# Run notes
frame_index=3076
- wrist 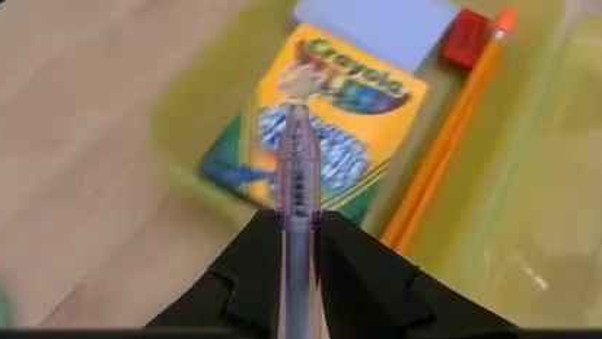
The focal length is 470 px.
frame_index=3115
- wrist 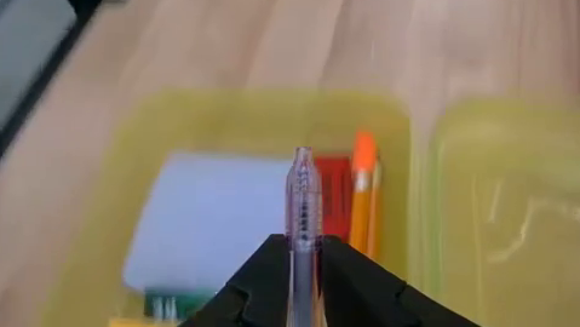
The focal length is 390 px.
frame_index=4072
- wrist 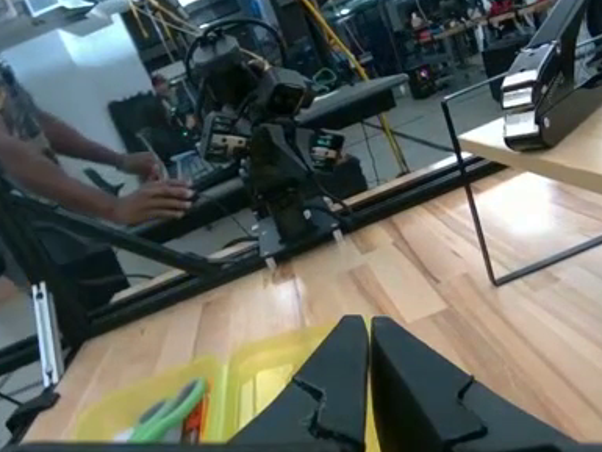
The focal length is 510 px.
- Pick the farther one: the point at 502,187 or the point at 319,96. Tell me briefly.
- The point at 319,96 is further.
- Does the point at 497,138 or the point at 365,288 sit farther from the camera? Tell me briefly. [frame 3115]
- It would be the point at 497,138.
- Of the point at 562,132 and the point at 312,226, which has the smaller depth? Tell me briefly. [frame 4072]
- The point at 562,132.
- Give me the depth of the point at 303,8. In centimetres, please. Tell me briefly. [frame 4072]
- Roughly 149.8 centimetres.
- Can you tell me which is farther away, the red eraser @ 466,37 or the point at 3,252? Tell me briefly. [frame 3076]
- I think the red eraser @ 466,37.
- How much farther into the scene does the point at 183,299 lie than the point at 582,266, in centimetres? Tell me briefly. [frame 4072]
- Looks like 32.0 centimetres.
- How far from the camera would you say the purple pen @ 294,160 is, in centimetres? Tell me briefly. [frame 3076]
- 11.3 centimetres from the camera.
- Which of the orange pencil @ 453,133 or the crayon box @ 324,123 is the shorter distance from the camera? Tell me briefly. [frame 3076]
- That's the crayon box.
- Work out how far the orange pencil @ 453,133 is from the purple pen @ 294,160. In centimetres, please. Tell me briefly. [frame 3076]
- About 17.0 centimetres apart.
